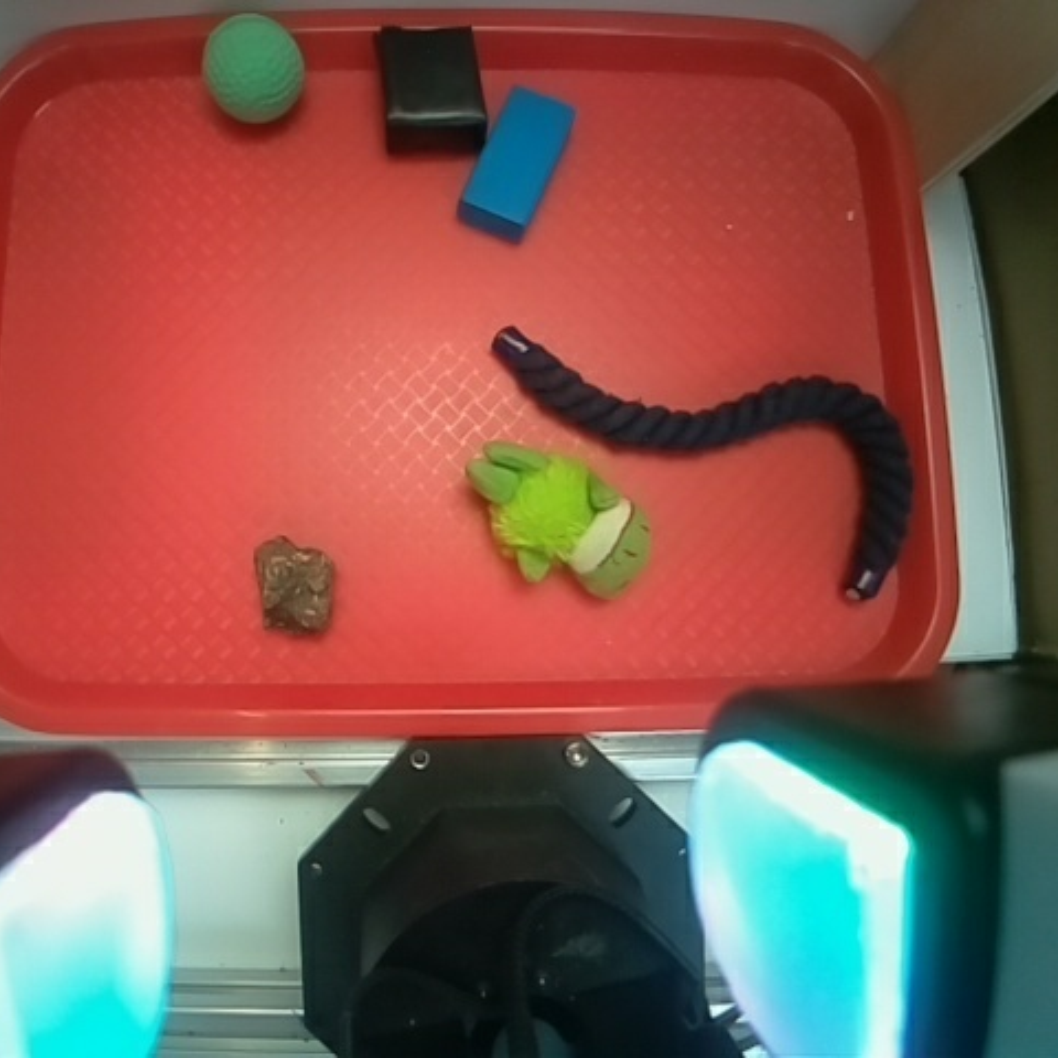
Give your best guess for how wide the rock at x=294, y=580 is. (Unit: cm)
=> 2.8cm
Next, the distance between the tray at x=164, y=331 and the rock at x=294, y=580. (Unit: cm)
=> 12.0cm
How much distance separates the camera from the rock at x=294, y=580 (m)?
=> 0.269m
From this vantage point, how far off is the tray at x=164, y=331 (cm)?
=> 29.6cm
